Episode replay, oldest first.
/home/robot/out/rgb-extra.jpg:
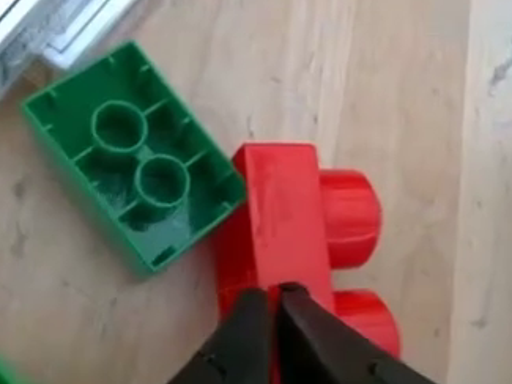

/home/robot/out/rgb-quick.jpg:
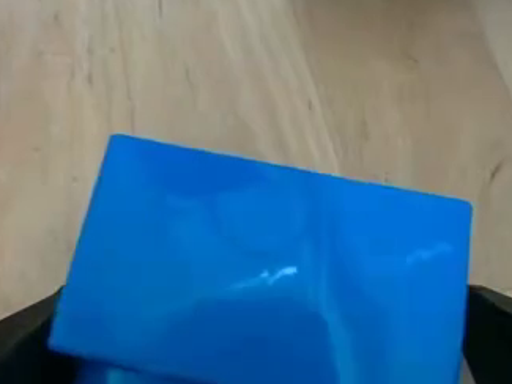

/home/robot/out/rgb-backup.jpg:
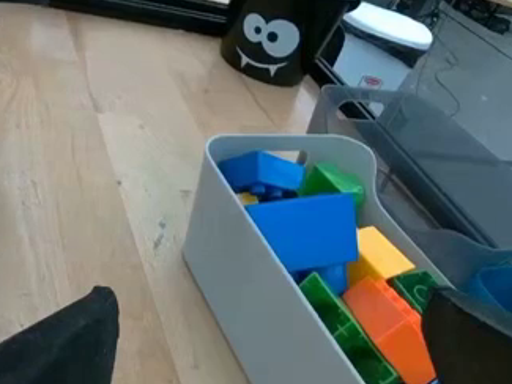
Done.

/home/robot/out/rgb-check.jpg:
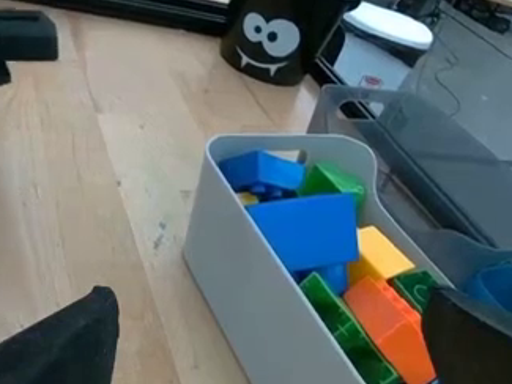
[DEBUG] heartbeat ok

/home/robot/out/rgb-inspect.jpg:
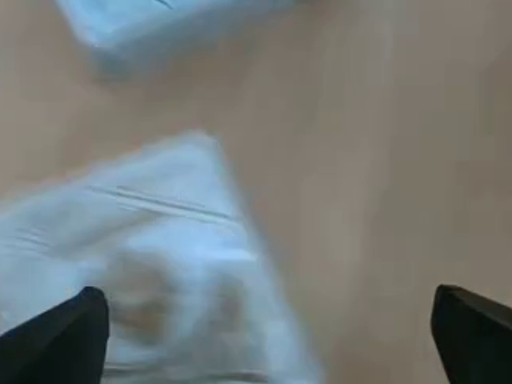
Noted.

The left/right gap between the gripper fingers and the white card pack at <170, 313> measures 2.3 centimeters left.
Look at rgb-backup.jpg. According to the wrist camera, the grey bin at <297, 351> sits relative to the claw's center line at 8.5 centimeters down.
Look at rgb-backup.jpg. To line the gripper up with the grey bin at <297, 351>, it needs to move 2.5 centimeters right.
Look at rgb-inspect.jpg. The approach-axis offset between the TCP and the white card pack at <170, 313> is 1.5 centimeters.
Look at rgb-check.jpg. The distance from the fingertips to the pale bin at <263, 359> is 16.5 centimeters.
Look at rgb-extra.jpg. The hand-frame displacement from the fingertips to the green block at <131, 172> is 2.8 centimeters left, 3.0 centimeters up and 0.0 centimeters forward.
